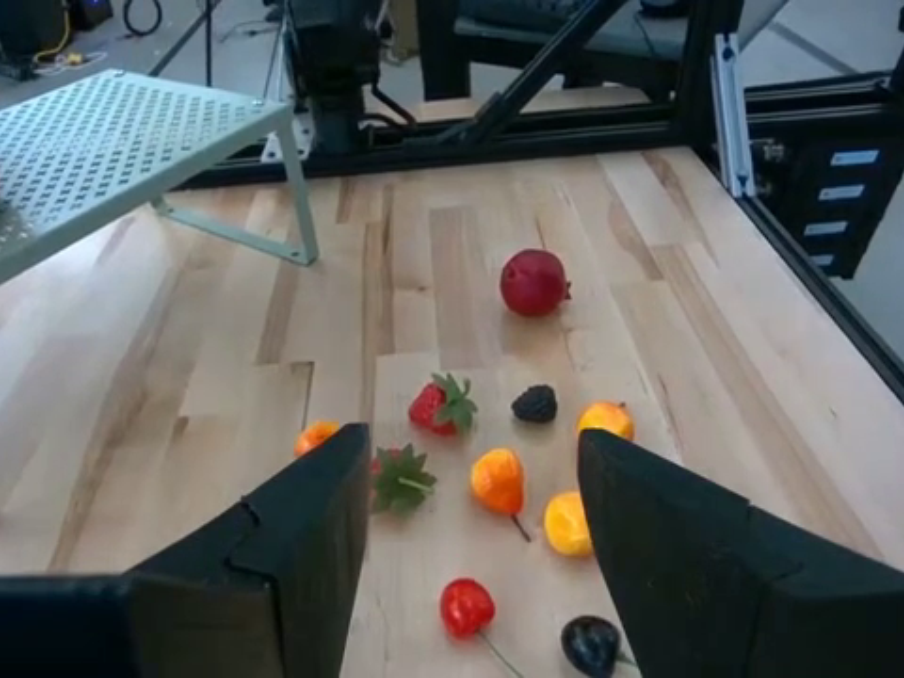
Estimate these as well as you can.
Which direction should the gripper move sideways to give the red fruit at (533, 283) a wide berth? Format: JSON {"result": "left"}
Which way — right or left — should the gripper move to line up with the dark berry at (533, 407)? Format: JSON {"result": "right"}
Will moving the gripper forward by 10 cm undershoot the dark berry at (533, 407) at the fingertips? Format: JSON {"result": true}
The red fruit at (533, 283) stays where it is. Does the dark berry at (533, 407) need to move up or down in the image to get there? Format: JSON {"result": "up"}
